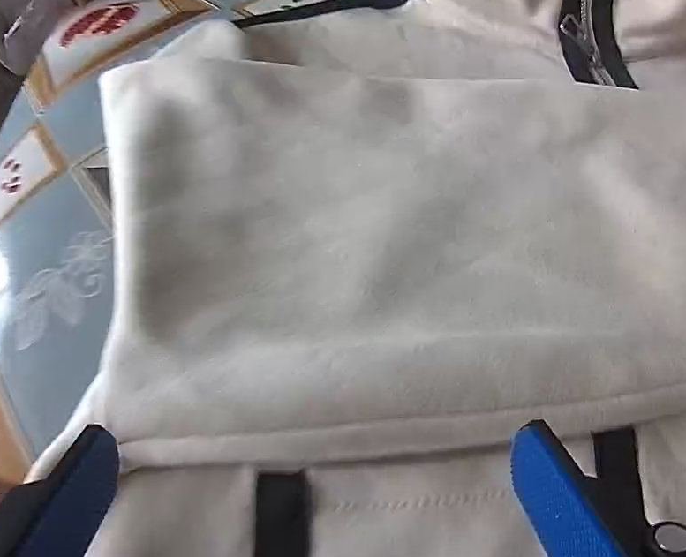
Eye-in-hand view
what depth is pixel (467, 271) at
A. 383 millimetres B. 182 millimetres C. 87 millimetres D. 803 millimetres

B. 182 millimetres

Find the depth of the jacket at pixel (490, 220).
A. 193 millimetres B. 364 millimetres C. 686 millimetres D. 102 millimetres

A. 193 millimetres

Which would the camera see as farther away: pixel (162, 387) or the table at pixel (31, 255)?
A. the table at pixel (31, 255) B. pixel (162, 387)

A. the table at pixel (31, 255)

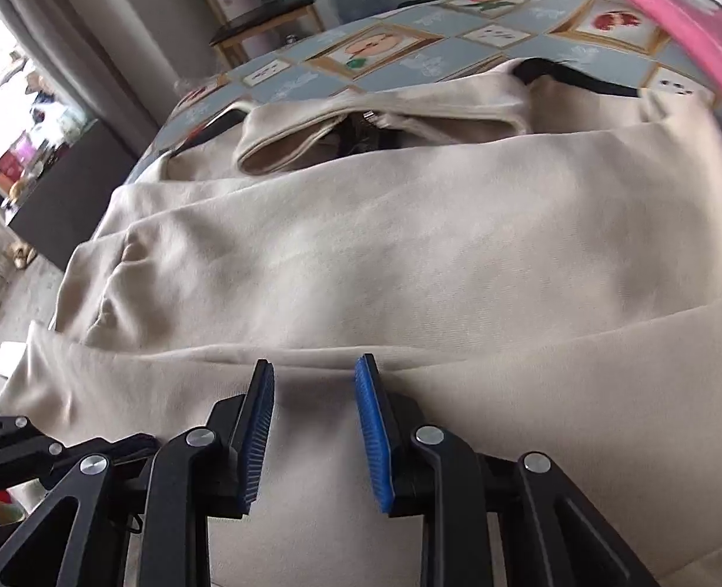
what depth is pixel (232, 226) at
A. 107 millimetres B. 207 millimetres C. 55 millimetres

B. 207 millimetres

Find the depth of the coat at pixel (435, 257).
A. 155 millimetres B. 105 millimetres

A. 155 millimetres

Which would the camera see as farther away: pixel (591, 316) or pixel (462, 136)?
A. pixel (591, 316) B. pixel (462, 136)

B. pixel (462, 136)

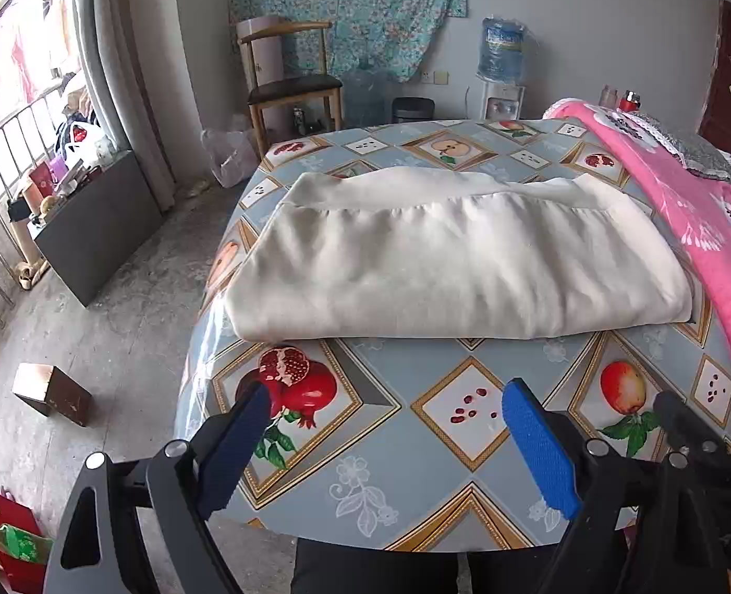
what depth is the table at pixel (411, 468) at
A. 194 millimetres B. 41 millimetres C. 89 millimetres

A. 194 millimetres

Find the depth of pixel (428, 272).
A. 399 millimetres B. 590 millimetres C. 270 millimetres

C. 270 millimetres

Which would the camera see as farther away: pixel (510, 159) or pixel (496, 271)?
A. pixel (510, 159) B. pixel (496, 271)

A. pixel (510, 159)

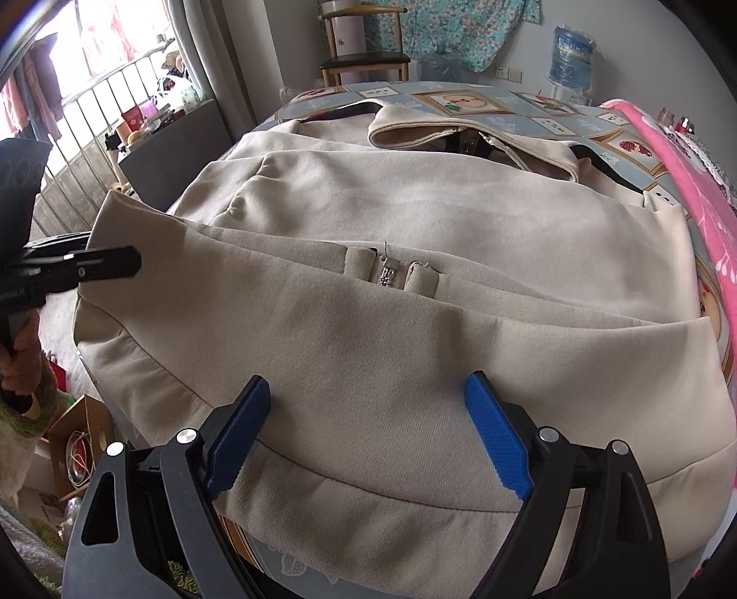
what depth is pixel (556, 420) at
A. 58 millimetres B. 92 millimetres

B. 92 millimetres

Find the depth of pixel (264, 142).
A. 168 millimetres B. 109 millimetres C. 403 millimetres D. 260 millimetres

D. 260 millimetres

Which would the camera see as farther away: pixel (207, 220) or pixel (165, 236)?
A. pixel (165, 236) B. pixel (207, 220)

B. pixel (207, 220)

